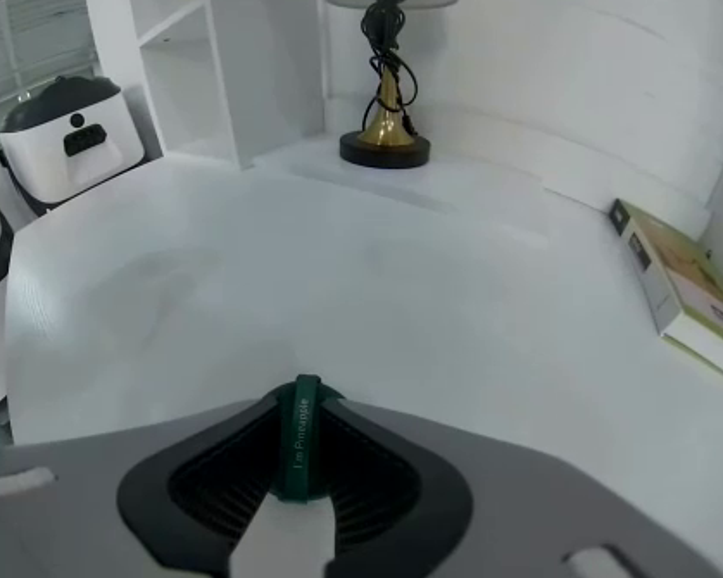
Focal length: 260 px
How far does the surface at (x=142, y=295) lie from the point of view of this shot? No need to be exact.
Around 0.16 m.
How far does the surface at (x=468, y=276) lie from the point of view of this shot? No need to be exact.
Around 0.20 m.
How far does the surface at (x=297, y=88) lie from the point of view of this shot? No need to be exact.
Around 0.37 m.
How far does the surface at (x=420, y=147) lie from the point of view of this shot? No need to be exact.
Around 0.33 m.
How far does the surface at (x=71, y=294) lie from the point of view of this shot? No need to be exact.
Around 0.15 m.
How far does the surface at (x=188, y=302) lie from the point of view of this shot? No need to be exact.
Around 0.16 m.
